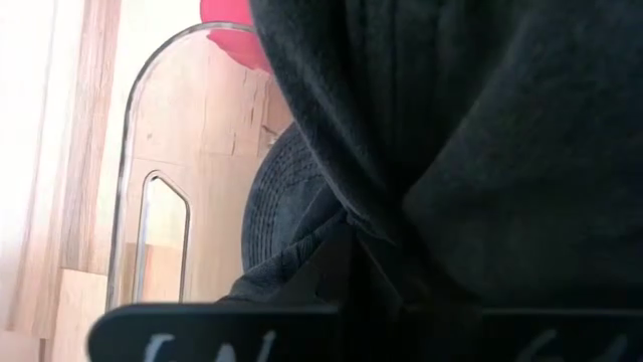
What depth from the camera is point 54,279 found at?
223 mm

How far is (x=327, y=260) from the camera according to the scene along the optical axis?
3.01 inches

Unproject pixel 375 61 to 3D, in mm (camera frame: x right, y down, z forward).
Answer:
(15, -36, 96)

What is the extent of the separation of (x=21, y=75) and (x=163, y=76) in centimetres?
10.5

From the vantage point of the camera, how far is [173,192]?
20.8cm

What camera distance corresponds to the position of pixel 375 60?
96mm

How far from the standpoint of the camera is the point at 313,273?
7.1 centimetres

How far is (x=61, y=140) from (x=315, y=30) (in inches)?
8.52

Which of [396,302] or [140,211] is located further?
[140,211]

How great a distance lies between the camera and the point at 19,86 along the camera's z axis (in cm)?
22.1

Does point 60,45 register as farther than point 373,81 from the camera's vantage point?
Yes

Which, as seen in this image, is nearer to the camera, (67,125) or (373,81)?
(373,81)

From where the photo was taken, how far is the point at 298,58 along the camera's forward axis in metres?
0.094

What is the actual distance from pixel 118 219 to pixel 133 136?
56 millimetres

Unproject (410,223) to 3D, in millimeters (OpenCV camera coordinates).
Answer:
(26, 12, 100)

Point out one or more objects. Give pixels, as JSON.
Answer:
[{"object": "dark hat", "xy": [452, 151]}]

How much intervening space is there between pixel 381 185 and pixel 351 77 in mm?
34

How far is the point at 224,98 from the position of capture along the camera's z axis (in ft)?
0.667
